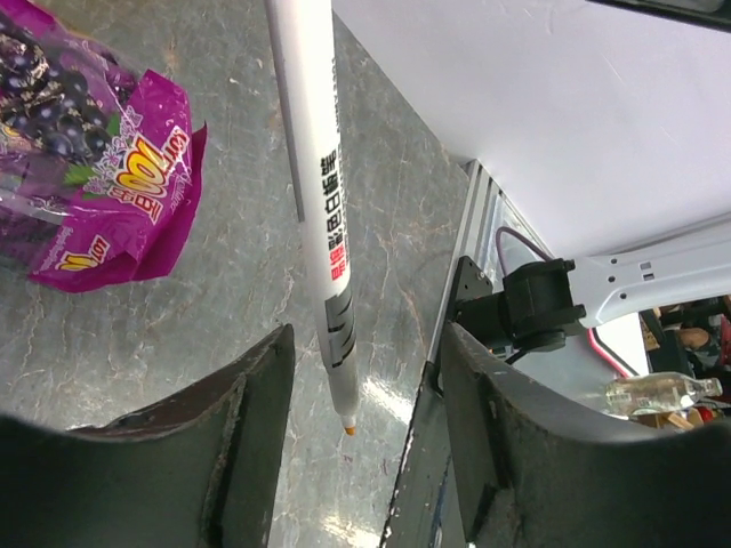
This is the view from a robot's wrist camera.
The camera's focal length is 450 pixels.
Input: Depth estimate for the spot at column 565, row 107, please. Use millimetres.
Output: about 622 mm
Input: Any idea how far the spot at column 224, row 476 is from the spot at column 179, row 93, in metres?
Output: about 0.268 m
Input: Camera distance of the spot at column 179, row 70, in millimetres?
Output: about 371 mm
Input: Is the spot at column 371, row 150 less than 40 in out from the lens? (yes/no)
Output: yes
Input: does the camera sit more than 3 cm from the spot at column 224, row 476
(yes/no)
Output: yes
